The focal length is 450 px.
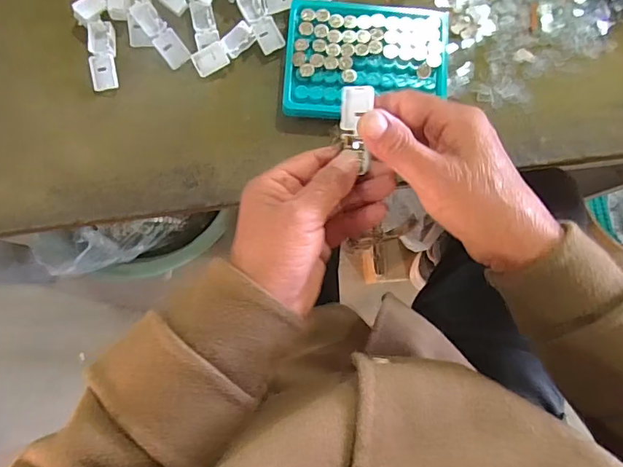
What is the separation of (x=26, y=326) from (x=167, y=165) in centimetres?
88.8

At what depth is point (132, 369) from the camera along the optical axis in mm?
252

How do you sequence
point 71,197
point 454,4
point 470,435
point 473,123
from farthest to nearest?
point 454,4 > point 71,197 > point 473,123 > point 470,435

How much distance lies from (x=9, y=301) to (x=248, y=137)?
93.1 centimetres

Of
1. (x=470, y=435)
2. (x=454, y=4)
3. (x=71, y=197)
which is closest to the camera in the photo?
(x=470, y=435)

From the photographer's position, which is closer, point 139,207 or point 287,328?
point 287,328

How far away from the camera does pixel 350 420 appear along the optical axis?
0.22 meters

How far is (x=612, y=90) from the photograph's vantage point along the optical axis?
1.268 ft

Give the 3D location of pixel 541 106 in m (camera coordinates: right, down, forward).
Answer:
(0.195, -0.108, 0.382)

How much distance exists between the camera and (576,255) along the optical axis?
0.784 feet

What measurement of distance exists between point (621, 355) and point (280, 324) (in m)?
0.18

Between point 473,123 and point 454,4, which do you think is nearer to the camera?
point 473,123

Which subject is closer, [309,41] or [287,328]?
[287,328]

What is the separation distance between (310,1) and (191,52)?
0.10 metres

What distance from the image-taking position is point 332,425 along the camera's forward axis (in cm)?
21.3

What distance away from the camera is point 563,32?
15.36 inches

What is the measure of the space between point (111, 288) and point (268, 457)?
2.920 ft

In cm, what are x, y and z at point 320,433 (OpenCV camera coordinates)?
(0.4, 9.3, 20.9)

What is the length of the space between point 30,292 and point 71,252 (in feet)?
0.71

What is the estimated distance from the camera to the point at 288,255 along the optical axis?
0.827 ft

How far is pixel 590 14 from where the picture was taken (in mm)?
391

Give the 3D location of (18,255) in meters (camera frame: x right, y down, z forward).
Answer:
(-0.582, 0.044, 0.908)

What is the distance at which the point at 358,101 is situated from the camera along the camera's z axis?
0.930 ft
